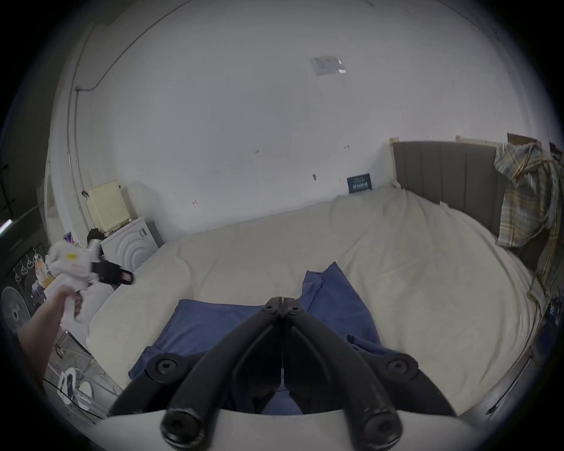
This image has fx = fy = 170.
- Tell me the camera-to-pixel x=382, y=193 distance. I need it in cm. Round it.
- The camera sees pixel x=382, y=193 at a depth of 91 centimeters.
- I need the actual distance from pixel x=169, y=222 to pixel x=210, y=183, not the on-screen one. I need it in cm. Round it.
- In the real scene, pixel x=169, y=222 and pixel x=210, y=183 are separated by 64 centimeters, point to point.
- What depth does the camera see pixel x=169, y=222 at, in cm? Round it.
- The camera sees pixel x=169, y=222 at a depth of 141 centimeters.
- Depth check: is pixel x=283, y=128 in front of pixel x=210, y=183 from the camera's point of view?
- yep
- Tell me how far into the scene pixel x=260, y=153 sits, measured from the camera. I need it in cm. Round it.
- Looking through the camera, pixel x=260, y=153 is about 109 centimeters away.
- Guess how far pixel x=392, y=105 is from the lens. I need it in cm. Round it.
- The camera sees pixel x=392, y=105 at a depth of 82 centimeters.
